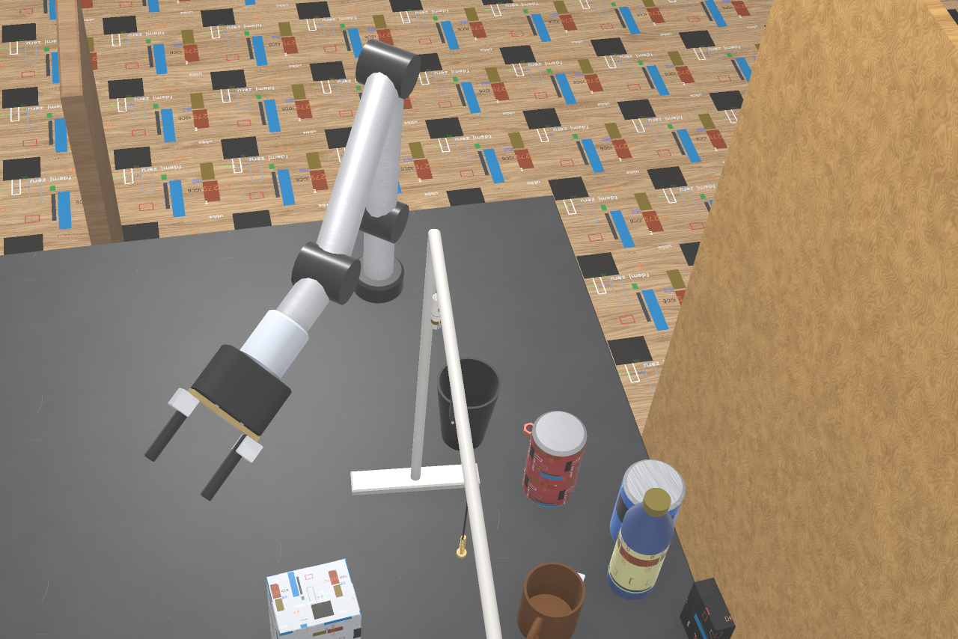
distance the surface at column 491, row 387 and the bottle @ column 641, row 546
Options: 0.30 m | 1.16 m | 2.30 m | 0.59 m
0.30 m
Judging from the image, how far is the battery @ column 435, row 313 from the can @ column 554, row 458?
Options: 0.51 m | 0.24 m | 0.35 m | 0.75 m
0.35 m
So how far away from us is the battery @ column 435, row 313 in this picture?
Options: 1.30 m | 5.97 m | 0.60 m | 2.78 m
1.30 m
